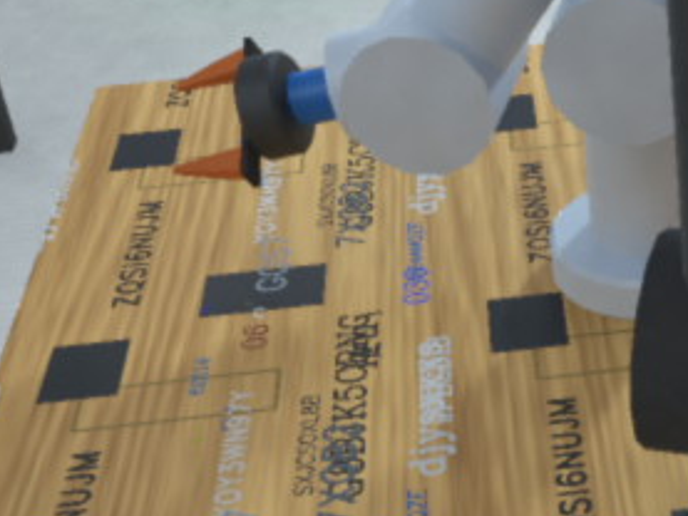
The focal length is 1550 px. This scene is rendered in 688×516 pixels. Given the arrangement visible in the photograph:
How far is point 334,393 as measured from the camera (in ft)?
3.477

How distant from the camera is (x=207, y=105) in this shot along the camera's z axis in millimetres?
1436

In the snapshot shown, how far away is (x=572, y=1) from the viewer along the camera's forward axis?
0.968 m

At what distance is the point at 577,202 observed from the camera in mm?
1147

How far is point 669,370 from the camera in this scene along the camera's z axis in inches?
27.28
